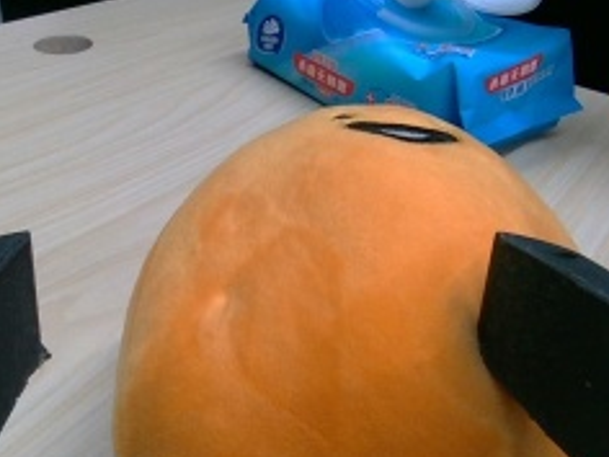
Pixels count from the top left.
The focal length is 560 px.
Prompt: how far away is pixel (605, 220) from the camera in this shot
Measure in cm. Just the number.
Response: 32.2

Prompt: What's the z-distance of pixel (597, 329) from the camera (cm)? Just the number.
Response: 7.9

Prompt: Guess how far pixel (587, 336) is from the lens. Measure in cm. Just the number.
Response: 8.0

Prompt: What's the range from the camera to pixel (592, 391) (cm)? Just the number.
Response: 8.0

